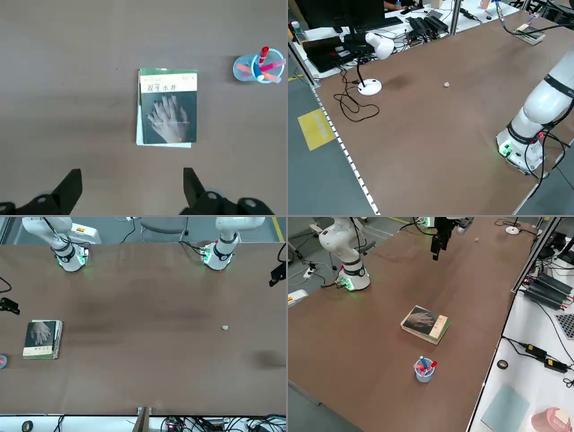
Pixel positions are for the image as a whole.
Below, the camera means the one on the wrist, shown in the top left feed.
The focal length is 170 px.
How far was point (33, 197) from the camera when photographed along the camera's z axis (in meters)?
0.61

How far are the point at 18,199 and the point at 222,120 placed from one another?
76.4cm

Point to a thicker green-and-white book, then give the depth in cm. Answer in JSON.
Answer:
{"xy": [139, 130], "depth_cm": 54.3}

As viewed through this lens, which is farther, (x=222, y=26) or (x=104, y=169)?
(x=104, y=169)

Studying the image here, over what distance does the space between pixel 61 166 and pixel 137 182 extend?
0.27 m

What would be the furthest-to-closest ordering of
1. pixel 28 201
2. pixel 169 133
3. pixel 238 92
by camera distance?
1. pixel 28 201
2. pixel 238 92
3. pixel 169 133

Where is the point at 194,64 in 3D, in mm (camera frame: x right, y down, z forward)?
(164, -140, 554)

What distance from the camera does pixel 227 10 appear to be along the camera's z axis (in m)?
0.53

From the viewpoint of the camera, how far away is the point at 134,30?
1.746 ft

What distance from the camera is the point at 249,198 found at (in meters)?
0.09

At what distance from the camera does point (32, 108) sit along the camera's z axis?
0.56 m

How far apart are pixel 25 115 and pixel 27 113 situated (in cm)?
1.0

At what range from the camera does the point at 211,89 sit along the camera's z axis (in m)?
0.57

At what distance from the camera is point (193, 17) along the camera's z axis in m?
0.53

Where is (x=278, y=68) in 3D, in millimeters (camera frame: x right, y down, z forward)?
(374, -109, 473)

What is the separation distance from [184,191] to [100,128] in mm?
477

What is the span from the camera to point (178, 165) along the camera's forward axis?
60.5cm

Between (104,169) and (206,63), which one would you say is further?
(104,169)
